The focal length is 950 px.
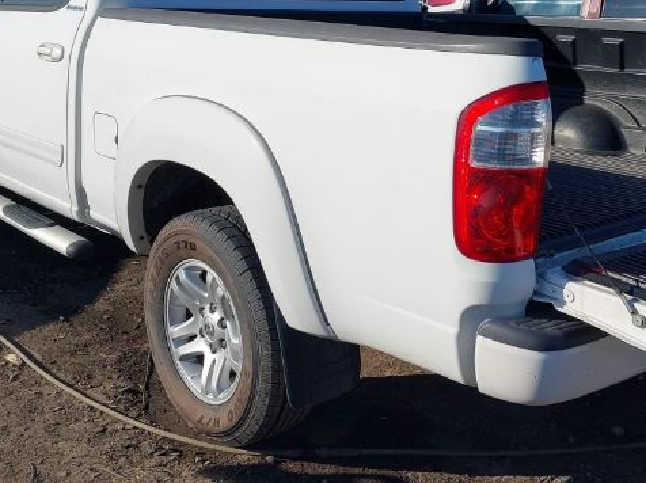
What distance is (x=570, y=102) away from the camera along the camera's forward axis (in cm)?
461

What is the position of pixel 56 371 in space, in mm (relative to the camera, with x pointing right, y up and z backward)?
(-1176, -569, -4354)

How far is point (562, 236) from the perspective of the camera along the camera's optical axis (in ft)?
9.65

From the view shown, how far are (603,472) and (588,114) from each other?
175 centimetres

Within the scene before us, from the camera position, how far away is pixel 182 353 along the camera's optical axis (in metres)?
3.74

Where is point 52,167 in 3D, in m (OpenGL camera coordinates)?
(-1.19, 0.33, -4.29)

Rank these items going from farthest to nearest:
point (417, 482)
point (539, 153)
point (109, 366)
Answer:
1. point (109, 366)
2. point (417, 482)
3. point (539, 153)

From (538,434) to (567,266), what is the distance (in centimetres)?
129

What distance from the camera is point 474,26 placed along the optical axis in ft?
16.4

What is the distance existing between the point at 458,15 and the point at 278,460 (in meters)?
2.70

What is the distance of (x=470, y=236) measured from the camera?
8.13 ft

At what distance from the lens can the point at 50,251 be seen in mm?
5937

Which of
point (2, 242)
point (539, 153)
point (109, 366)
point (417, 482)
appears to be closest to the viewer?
point (539, 153)

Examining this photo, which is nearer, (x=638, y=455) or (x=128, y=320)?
(x=638, y=455)

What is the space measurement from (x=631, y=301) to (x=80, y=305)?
340 centimetres

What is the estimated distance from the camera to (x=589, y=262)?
2724 mm

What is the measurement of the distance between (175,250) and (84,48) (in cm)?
100

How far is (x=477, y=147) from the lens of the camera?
2.42 metres

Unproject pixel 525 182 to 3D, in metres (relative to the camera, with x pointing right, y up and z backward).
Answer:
(0.54, 0.16, -2.48)

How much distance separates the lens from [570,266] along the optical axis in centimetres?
268

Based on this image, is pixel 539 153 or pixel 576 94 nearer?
pixel 539 153

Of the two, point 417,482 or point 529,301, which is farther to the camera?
point 417,482

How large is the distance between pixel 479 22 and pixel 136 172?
2.20m
